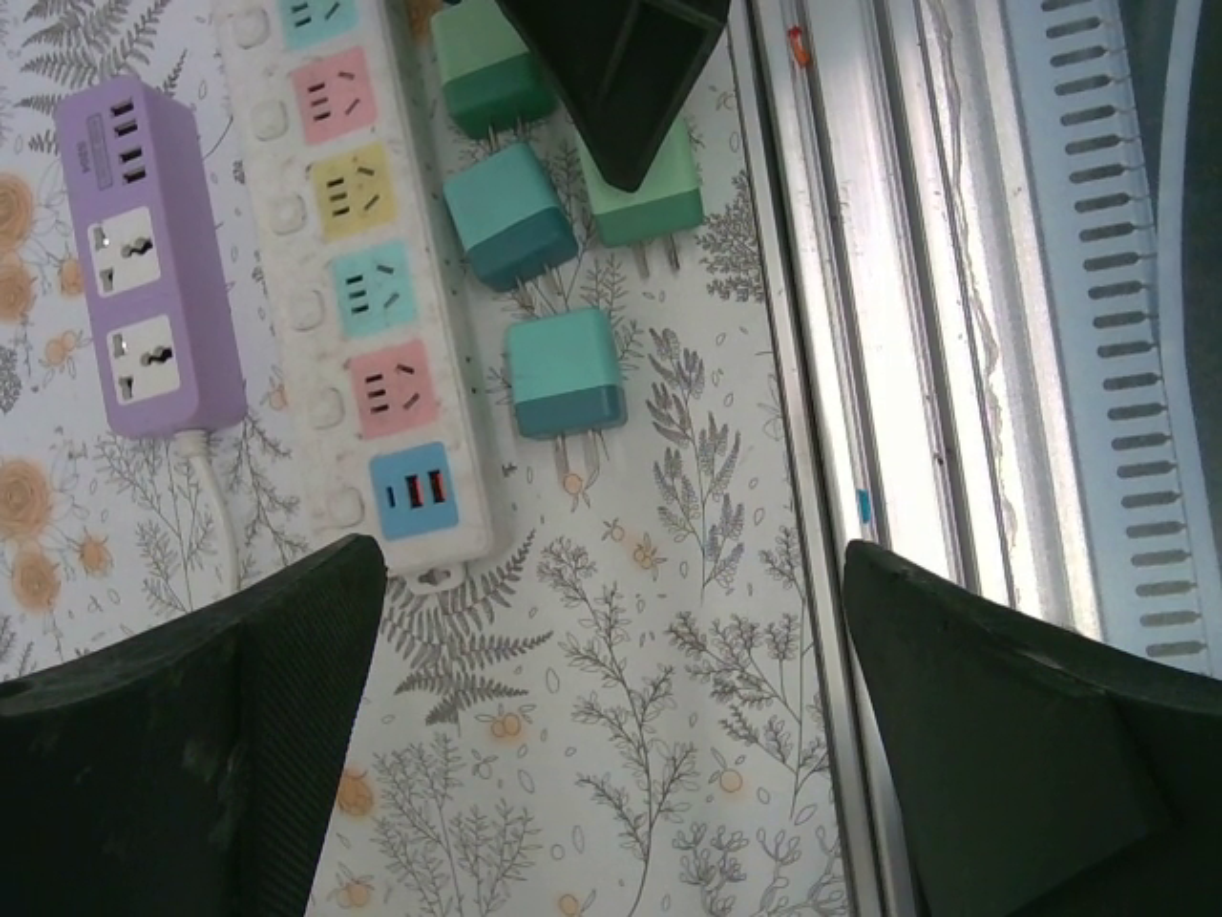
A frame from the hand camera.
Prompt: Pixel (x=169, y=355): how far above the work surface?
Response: about 2.9cm

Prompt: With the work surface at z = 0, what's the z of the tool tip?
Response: about 16.0cm

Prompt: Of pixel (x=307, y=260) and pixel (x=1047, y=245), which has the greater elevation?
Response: pixel (x=307, y=260)

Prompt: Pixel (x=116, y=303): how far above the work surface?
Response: about 3.1cm

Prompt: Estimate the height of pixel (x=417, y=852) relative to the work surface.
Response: about 0.0cm

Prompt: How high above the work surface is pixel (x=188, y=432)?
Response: about 1.6cm

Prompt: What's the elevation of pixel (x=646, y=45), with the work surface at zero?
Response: about 9.4cm

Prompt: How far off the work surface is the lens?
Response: about 30.6cm

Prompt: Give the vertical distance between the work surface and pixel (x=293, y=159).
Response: about 3.0cm

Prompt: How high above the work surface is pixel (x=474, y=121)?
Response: about 1.6cm

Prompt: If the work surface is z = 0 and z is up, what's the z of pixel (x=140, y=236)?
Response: about 3.1cm

